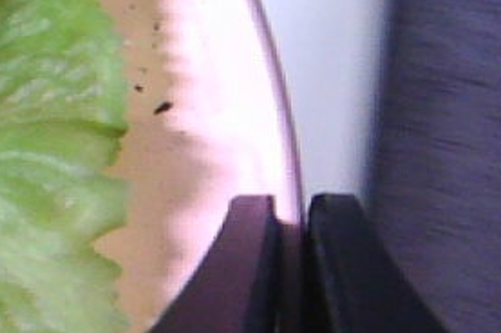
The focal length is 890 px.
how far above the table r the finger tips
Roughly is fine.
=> I'd estimate 16 cm.
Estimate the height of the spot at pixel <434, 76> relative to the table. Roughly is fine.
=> Its height is 0 cm.
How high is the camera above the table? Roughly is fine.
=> It's 27 cm up.
